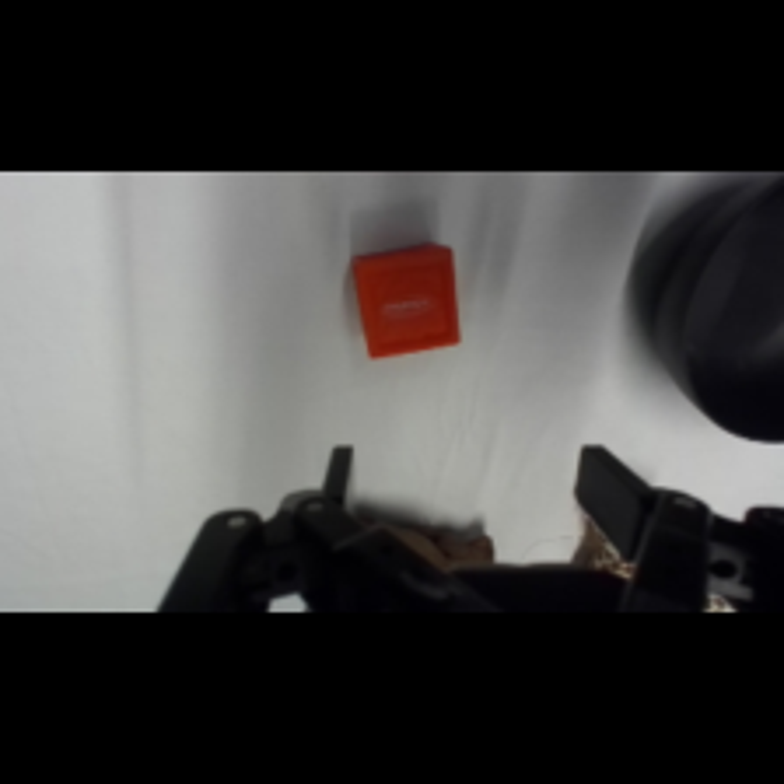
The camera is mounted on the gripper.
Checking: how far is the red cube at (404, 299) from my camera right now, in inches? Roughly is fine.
Looks like 9 in.
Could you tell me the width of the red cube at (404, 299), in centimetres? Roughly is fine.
About 5 cm.
